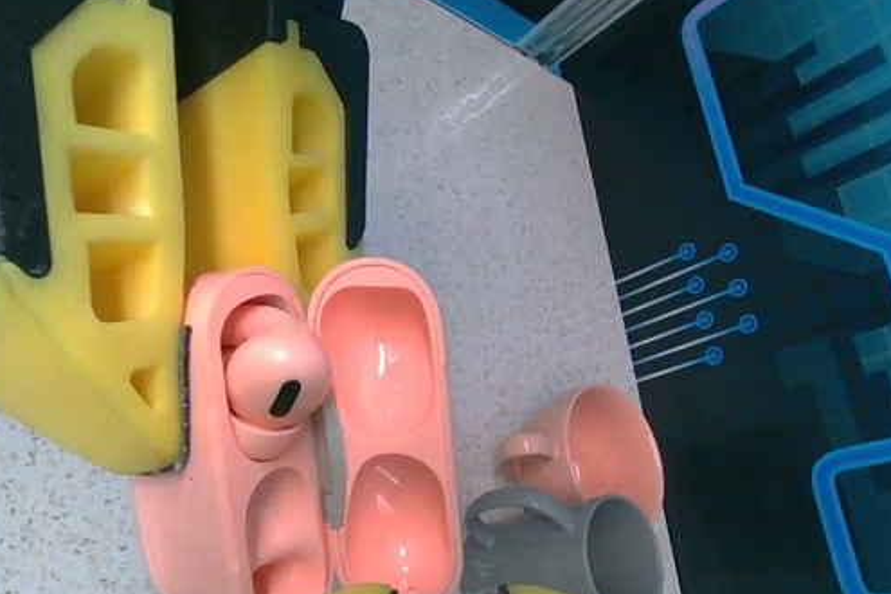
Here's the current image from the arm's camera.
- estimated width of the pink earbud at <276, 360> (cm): 1.5
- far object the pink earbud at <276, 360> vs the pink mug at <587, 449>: pink mug
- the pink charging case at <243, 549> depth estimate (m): 0.105
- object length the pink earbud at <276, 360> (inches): 0.9
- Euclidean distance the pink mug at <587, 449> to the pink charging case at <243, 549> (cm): 49.3
